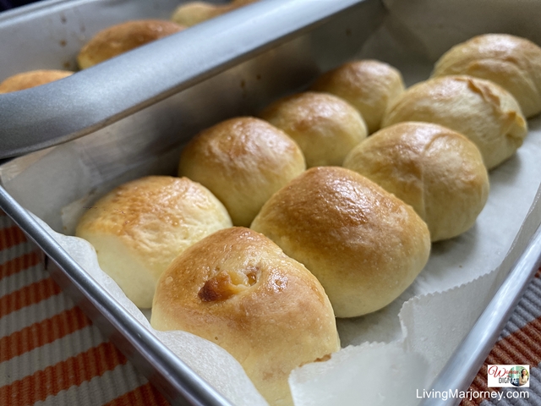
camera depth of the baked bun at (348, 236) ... 284 mm
